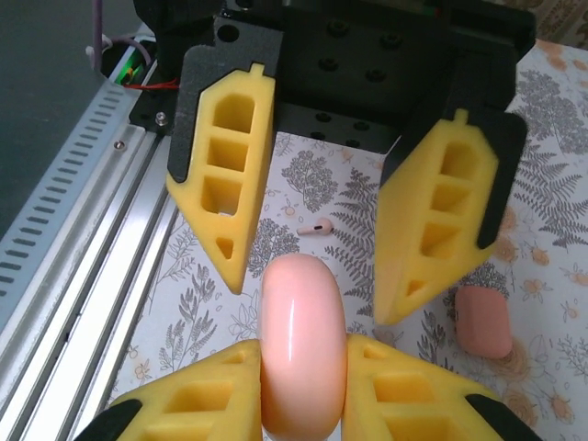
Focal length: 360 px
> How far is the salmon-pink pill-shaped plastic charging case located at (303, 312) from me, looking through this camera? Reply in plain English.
The z-distance from the camera to the salmon-pink pill-shaped plastic charging case located at (303, 312) is 3.2 inches.
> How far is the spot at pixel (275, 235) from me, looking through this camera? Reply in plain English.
The z-distance from the camera to the spot at pixel (275, 235) is 13.1 inches.
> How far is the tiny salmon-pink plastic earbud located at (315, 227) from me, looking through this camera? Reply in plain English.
The z-distance from the camera to the tiny salmon-pink plastic earbud located at (315, 227) is 13.1 inches.
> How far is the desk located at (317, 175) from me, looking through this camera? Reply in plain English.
The z-distance from the camera to the desk located at (317, 175) is 14.7 inches.
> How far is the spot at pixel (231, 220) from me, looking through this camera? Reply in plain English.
The z-distance from the camera to the spot at pixel (231, 220) is 4.0 inches.
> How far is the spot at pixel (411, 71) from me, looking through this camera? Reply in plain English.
The z-distance from the camera to the spot at pixel (411, 71) is 4.5 inches.
